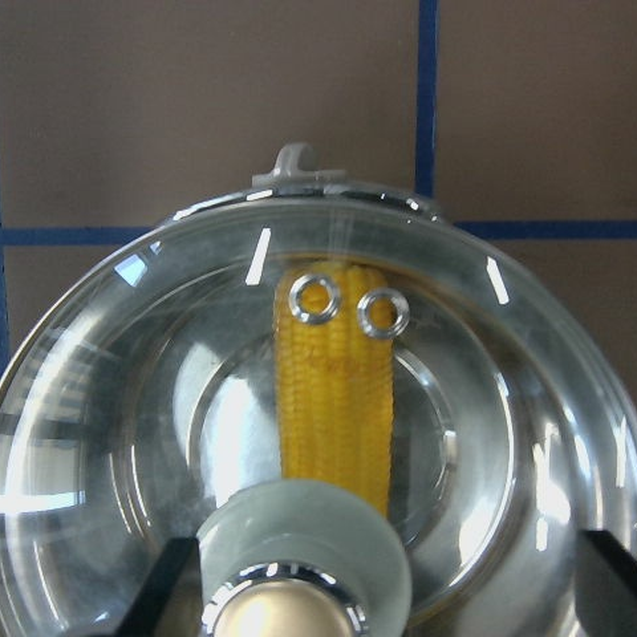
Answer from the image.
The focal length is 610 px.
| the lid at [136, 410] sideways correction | Left: 10.2 centimeters |
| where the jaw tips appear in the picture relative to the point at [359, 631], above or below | Above |
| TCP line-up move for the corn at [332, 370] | Left: 1.4 centimeters, up: 2.9 centimeters |
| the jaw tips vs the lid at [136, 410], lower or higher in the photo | Lower |
